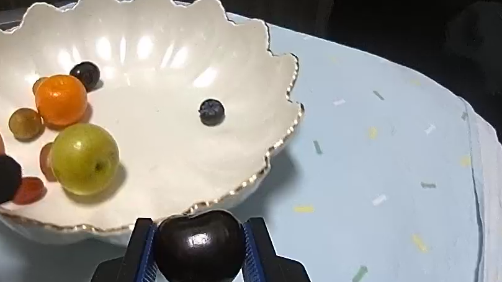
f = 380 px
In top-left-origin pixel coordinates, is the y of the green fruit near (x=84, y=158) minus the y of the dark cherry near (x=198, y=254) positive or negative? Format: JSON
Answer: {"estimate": "negative"}
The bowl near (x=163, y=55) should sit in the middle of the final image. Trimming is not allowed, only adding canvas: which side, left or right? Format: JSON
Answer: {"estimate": "left"}
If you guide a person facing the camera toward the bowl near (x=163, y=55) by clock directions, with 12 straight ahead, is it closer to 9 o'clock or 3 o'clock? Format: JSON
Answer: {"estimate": "3 o'clock"}
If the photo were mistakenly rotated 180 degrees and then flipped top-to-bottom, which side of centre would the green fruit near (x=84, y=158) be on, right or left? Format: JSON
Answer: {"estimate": "right"}
